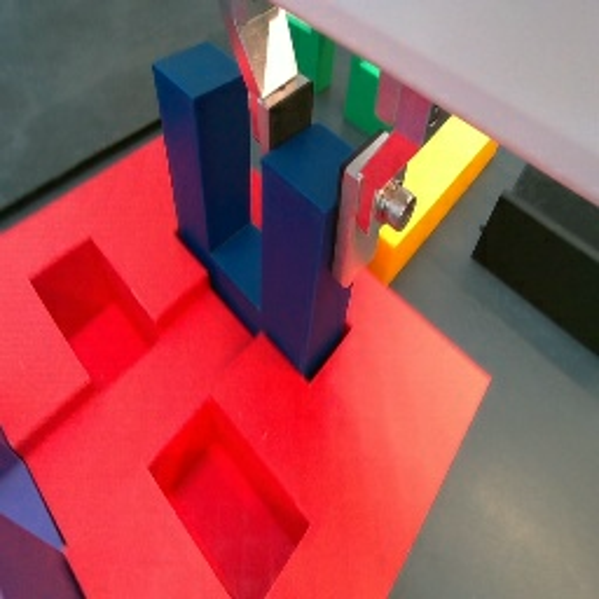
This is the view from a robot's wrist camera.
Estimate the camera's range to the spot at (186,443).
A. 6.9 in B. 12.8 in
A
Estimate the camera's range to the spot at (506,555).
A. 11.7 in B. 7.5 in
B
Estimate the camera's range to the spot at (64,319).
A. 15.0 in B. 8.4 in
B
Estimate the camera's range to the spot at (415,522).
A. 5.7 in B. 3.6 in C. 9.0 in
A
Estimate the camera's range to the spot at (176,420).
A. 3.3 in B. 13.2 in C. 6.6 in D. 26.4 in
C
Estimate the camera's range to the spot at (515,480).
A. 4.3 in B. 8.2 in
B
